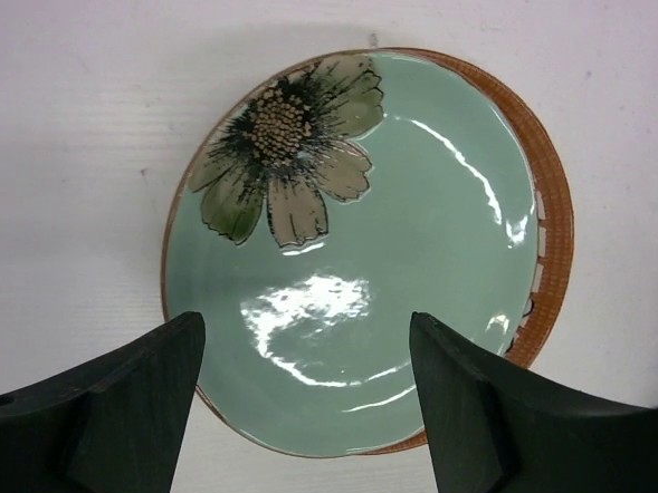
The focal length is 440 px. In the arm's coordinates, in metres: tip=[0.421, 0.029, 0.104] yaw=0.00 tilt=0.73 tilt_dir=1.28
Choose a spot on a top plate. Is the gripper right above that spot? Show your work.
Top plate: pixel (305, 373)
Spot straight below the gripper: (278, 282)
Gap right in the image ~ 0.012 m
Gap up in the image ~ -0.047 m
Image right, in the arm's axes = (cos(yaw), sin(yaw)) = (cos(0.00), sin(0.00)) = (1.000, 0.000)
Image up, in the arm's axes = (-sin(yaw), cos(yaw)) = (0.000, 1.000)
Move = gap right * image right + gap up * image up = 0.012 * (1.000, 0.000) + (-0.047) * (0.000, 1.000) = (0.012, -0.047) m
Target = tip + move = (0.421, 0.029) + (0.012, -0.047) = (0.433, -0.018) m
Length of the move = sqrt(0.012**2 + (-0.047)**2) = 0.049 m
Lined up (within 0.02 m)? 0.049 >= 0.02, so no
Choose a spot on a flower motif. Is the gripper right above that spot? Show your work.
Flower motif: pixel (283, 151)
Spot straight below the gripper: (278, 282)
Gap right in the image ~ 0.002 m
Gap up in the image ~ 0.061 m
Image right, in the arm's axes = (cos(yaw), sin(yaw)) = (cos(0.00), sin(0.00)) = (1.000, 0.000)
Image up, in the arm's axes = (-sin(yaw), cos(yaw)) = (0.000, 1.000)
Move = gap right * image right + gap up * image up = 0.002 * (1.000, 0.000) + 0.061 * (0.000, 1.000) = (0.002, 0.061) m
Target = tip + move = (0.421, 0.029) + (0.002, 0.061) = (0.423, 0.090) m
Length of the move = sqrt(0.002**2 + 0.061**2) = 0.061 m
Lined up (within 0.02 m)? 0.061 >= 0.02, so no
